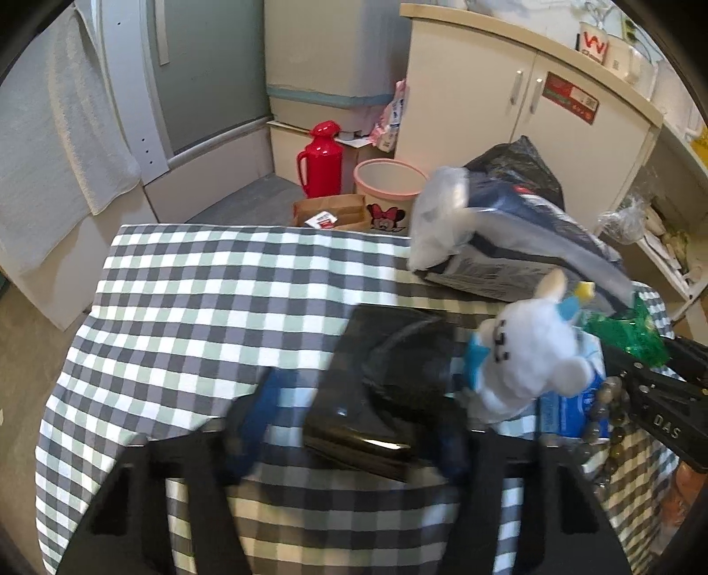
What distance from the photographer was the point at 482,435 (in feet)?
0.23

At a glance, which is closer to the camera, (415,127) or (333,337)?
(333,337)

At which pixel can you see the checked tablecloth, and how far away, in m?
[199,309], 0.138 m

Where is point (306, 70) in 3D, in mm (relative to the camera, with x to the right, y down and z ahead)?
(-120, -770, 649)

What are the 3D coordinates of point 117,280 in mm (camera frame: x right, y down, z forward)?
(-158, -16, 142)

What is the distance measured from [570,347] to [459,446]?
5.9 centimetres

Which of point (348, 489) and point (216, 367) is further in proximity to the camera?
point (216, 367)

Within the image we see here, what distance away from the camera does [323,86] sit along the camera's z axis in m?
0.67

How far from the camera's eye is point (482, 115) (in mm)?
533

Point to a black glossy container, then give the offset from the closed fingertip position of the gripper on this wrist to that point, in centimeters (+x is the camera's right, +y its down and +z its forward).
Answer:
(380, 389), offset (1.4, -0.4, -3.6)

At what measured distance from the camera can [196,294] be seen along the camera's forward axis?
0.14 metres

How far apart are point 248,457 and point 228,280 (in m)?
0.10

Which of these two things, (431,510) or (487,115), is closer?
(431,510)

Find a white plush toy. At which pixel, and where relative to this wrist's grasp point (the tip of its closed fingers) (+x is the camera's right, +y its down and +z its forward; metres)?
[531, 354], offset (0.072, -0.015, -0.045)

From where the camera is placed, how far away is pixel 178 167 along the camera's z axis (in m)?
0.80

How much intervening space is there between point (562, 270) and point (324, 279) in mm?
120

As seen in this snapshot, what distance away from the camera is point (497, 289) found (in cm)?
12.7

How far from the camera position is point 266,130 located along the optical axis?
3.228 feet

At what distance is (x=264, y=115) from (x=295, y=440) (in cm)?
124.2

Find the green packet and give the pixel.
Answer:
[628, 332]

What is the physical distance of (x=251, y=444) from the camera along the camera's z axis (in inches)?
2.91
